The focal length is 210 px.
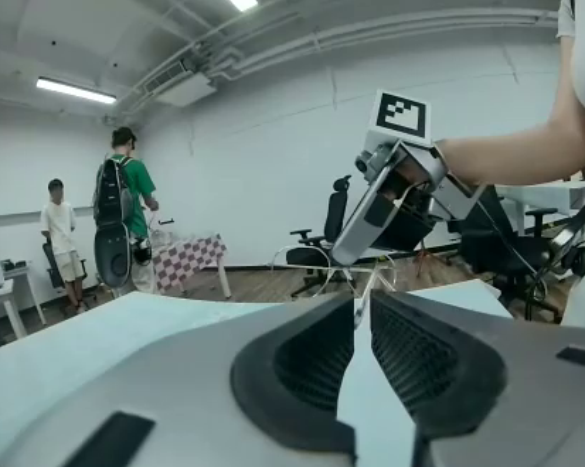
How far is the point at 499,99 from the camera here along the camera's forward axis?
1.47 m

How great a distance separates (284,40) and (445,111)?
236.8 cm

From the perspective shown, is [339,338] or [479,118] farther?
[479,118]

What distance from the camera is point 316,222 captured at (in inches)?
110.24

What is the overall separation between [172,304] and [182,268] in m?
1.51

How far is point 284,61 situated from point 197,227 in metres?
2.85

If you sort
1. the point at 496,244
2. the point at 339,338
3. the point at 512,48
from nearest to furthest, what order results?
the point at 339,338 → the point at 496,244 → the point at 512,48

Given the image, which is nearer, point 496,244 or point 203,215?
point 496,244

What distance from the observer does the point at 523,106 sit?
4.385 ft

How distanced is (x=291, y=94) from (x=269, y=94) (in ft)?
1.09

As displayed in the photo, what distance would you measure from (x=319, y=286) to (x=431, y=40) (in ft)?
11.14

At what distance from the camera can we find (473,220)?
1116 millimetres

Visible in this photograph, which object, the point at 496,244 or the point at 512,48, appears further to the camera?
the point at 512,48

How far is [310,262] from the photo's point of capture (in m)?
2.01

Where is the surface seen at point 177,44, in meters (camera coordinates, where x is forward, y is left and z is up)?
(2.251, 1.802, 2.432)

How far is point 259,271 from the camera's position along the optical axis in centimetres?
330.8

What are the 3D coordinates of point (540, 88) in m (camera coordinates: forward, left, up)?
(1.124, -3.133, 1.798)

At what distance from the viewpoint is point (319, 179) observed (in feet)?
8.70

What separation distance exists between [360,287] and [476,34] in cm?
362.0

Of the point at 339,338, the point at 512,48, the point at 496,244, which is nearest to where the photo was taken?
the point at 339,338

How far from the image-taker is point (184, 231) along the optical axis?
3784mm

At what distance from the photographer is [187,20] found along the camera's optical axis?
181.7 cm

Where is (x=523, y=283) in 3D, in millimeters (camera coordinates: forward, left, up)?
(848, -1366, -410)
